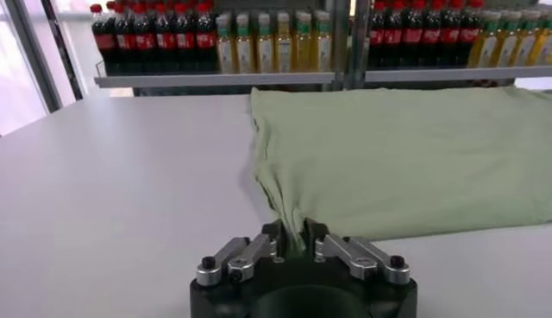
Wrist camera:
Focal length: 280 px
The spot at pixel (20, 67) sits 170 cm from the camera.
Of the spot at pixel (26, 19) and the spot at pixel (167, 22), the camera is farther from the spot at pixel (26, 19).
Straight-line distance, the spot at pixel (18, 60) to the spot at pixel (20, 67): 5 cm.
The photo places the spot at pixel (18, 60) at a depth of 168 cm.
